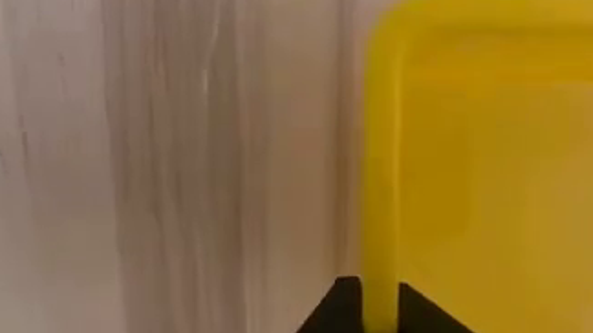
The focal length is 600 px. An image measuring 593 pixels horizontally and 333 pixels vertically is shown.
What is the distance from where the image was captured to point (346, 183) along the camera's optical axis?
0.138m

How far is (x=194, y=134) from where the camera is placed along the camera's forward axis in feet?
0.436

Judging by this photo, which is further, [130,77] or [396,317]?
[130,77]

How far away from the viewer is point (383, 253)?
13.5 centimetres

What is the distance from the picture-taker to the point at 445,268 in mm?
139

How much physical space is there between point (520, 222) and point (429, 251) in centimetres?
2.3

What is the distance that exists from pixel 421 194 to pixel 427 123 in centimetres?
1.6

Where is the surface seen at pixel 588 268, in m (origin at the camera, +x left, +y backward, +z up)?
(-0.072, -0.143, -0.025)

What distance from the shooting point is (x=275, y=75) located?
13.3cm

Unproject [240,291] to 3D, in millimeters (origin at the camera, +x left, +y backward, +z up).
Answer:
(13, -140, -30)

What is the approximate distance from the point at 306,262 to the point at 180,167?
0.037m

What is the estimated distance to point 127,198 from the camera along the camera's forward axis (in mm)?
134

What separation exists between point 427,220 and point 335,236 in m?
0.022

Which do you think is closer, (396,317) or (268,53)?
(396,317)

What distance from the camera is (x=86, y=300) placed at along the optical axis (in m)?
0.137

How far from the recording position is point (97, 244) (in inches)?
5.31

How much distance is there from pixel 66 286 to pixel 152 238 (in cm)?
2.2

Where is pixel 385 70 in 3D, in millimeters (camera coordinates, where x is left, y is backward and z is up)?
(-20, -131, 21)

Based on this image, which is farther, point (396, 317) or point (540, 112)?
point (540, 112)

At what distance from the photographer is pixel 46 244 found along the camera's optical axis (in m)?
0.134
